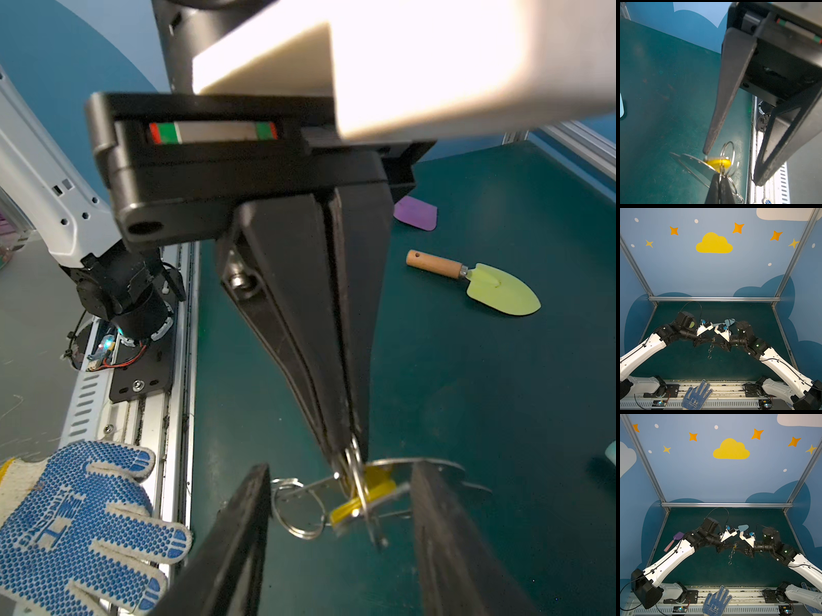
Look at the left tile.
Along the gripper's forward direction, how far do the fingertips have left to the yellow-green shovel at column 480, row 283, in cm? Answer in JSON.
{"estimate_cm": 36.5}

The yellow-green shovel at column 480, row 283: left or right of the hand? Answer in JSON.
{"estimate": "right"}

